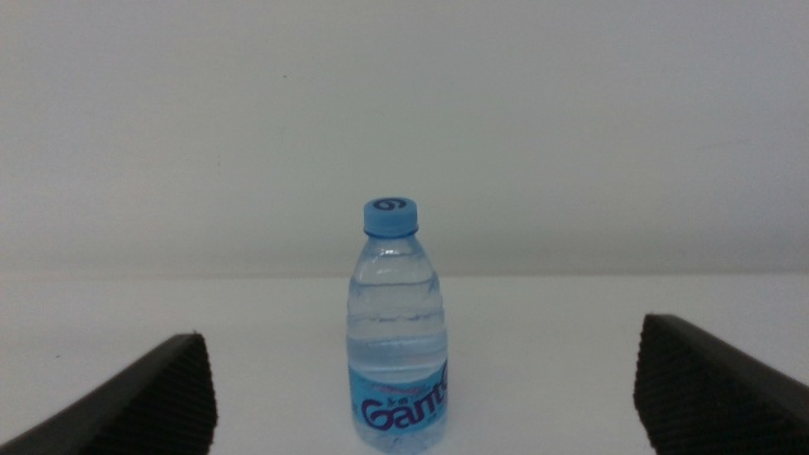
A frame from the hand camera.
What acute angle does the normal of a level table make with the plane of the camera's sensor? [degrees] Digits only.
25
